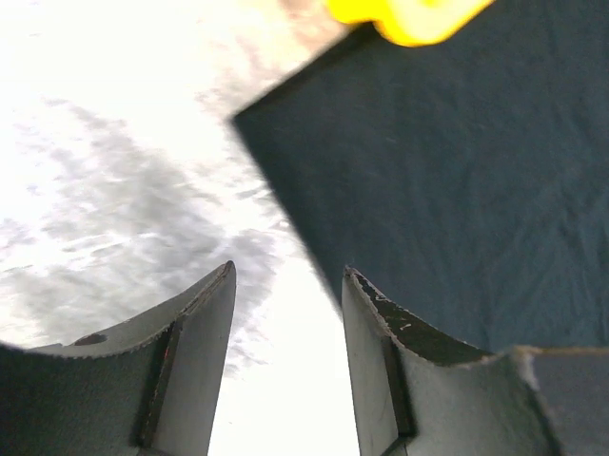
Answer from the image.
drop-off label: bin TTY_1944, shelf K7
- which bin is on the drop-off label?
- The label says bin TTY_1944.
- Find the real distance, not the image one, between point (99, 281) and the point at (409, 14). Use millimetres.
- 170mm
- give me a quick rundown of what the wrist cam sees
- Two black gripper fingers come in from the bottom edge, held apart. Past them, a dark piece of what looks like fabric lies on a pale, mottled surface and fills much of the right side. A bright yellow object is cut off by the top edge.
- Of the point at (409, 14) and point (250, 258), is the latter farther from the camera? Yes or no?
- yes
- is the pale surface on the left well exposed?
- No, it's partly overexposed.
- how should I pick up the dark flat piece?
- Pinch a corner or edge and lift gently.
